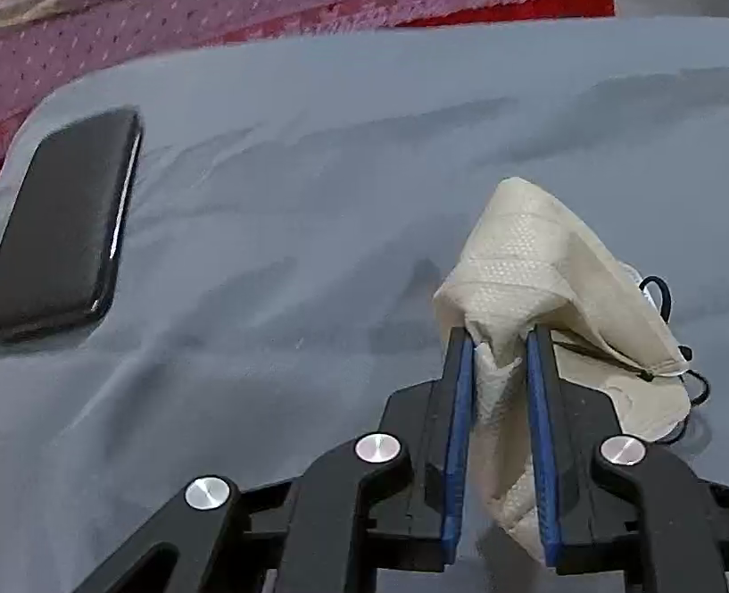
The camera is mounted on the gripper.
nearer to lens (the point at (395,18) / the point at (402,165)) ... The point at (402,165)
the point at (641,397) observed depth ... 4.8 inches
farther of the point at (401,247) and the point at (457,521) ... The point at (401,247)
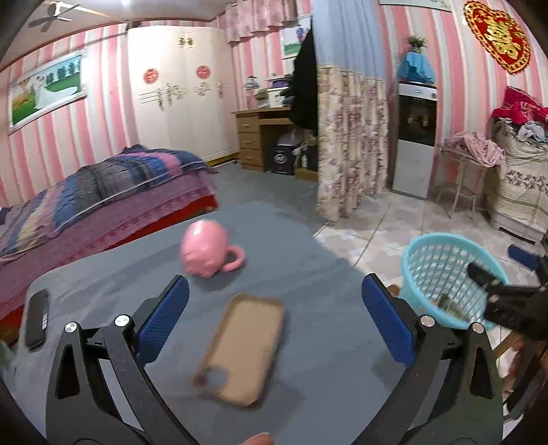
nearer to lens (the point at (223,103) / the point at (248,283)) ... The point at (248,283)
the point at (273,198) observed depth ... 69.6 inches
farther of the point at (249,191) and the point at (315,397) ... The point at (249,191)
